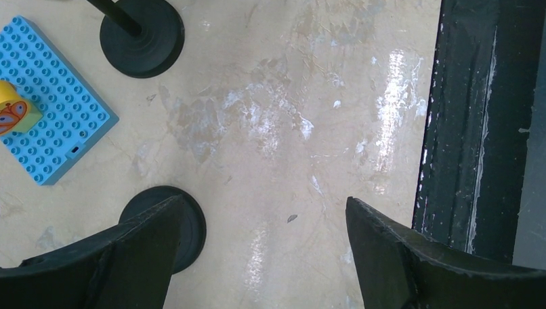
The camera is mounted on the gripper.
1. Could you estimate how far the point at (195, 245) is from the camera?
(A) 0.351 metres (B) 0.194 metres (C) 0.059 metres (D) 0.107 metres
A
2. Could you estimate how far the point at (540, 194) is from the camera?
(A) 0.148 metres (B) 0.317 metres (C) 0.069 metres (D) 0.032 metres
B
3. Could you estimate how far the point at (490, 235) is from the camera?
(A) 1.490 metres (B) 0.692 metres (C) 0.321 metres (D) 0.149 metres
C
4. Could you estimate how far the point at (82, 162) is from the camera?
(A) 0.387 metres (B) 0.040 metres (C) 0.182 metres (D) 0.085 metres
A
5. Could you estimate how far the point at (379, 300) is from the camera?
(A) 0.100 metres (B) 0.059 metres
A
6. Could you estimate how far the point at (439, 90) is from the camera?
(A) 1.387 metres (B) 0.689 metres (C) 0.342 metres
C
